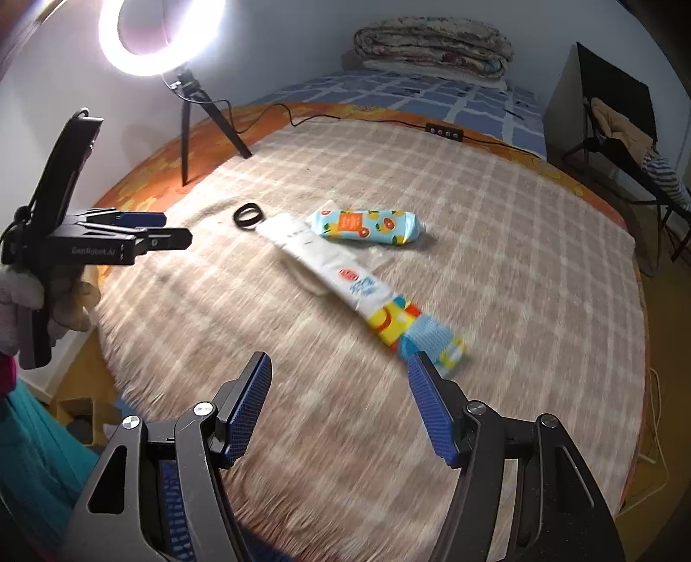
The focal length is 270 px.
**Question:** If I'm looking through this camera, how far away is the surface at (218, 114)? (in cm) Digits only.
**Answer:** 32.9

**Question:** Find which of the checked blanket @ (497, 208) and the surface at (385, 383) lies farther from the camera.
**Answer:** checked blanket @ (497, 208)

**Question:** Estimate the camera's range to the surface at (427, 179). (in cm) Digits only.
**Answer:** 29.6

